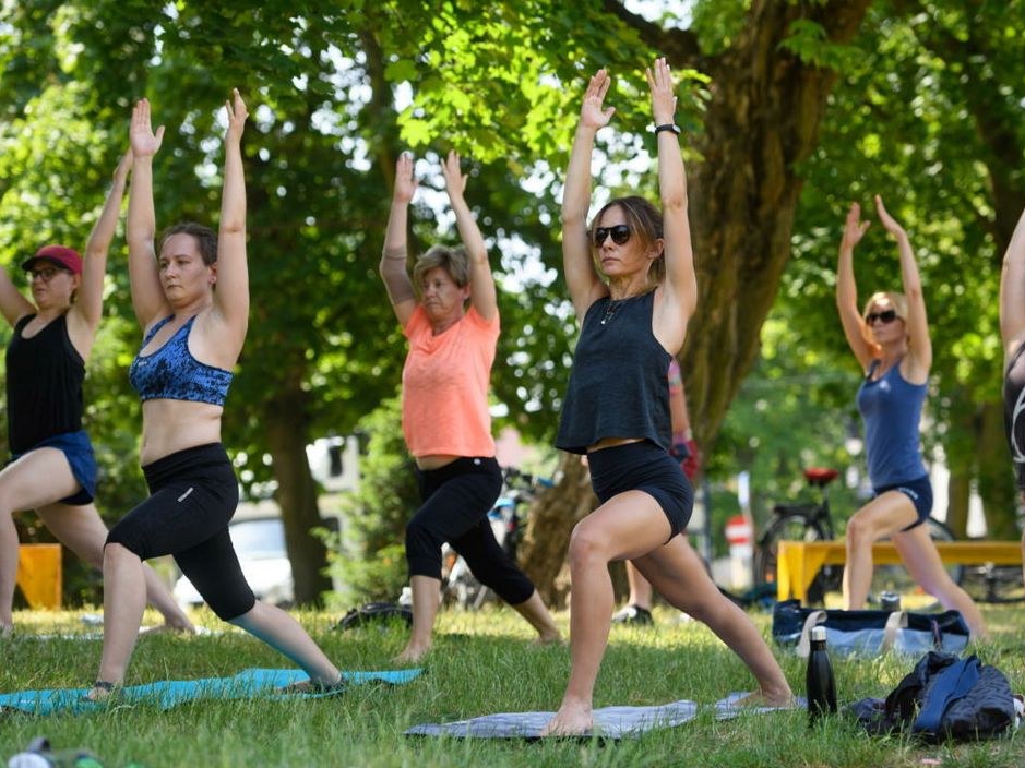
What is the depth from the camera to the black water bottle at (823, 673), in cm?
556.6
